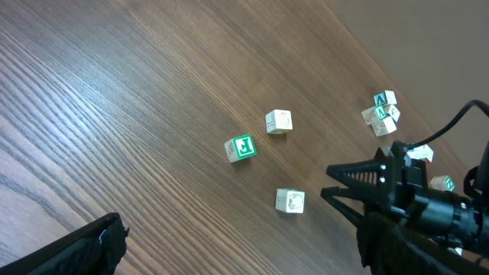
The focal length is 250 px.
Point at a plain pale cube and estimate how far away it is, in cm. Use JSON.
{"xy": [279, 117], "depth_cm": 37.4}
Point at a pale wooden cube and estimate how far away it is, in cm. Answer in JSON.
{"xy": [384, 127], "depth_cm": 49.1}
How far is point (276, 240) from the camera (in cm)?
35.6
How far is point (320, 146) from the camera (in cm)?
43.4
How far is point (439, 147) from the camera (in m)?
0.60
